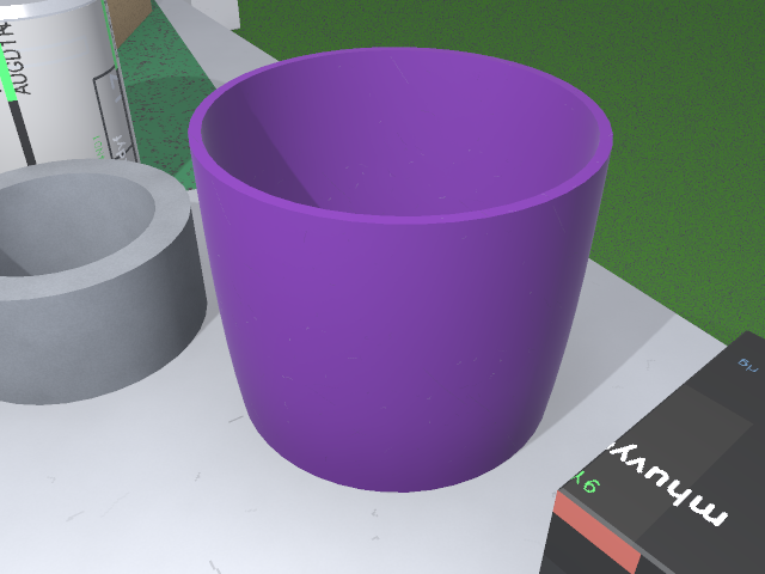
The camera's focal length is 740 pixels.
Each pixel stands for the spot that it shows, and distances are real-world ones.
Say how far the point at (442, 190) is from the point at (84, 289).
142 millimeters
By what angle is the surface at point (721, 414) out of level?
0 degrees
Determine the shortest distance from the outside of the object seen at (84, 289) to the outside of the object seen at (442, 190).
21 millimeters
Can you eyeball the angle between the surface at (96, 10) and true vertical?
0 degrees
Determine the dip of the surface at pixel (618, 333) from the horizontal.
0 degrees
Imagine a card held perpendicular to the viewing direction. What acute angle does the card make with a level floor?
54 degrees
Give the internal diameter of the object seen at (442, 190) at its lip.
119 millimeters
